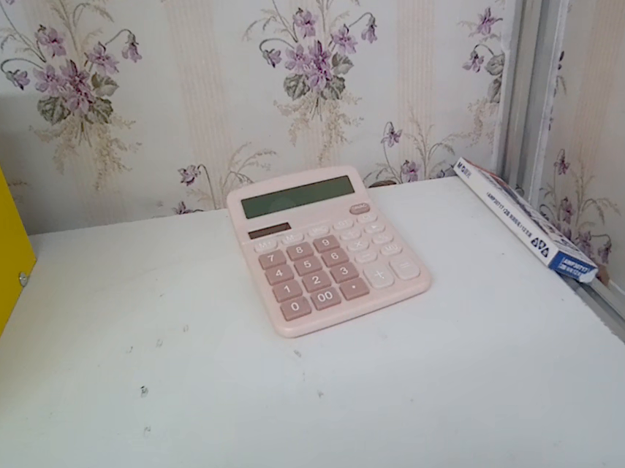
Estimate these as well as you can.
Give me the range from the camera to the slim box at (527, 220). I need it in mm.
approximately 402 mm

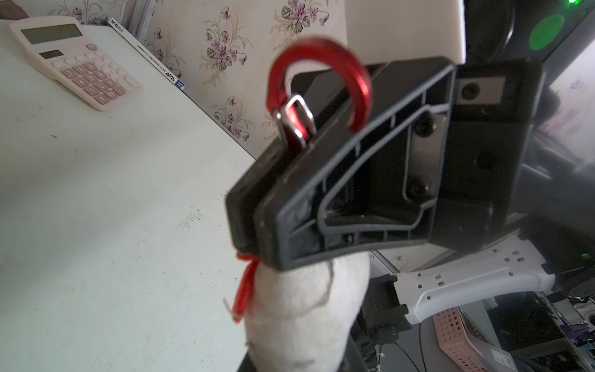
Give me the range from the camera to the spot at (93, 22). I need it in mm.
approximately 569 mm

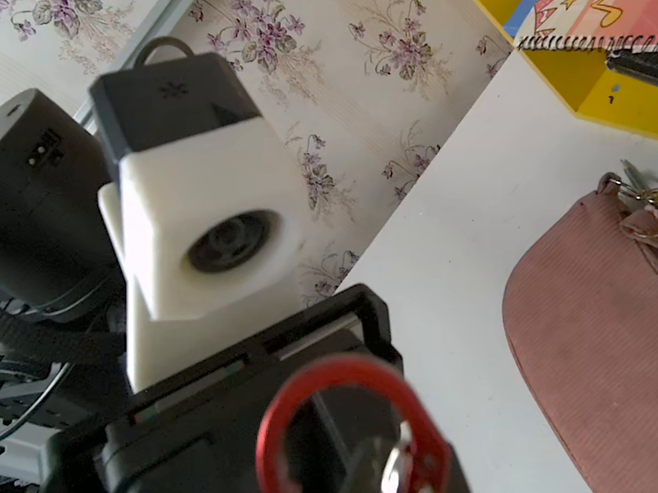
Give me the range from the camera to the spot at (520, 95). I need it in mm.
approximately 649 mm

